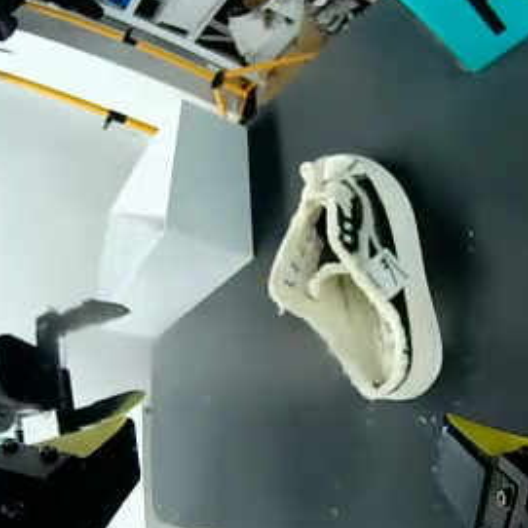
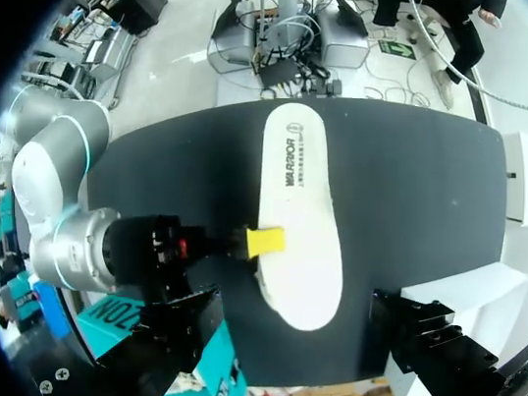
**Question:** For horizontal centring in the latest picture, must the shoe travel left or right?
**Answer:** left

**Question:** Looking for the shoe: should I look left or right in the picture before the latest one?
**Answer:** right

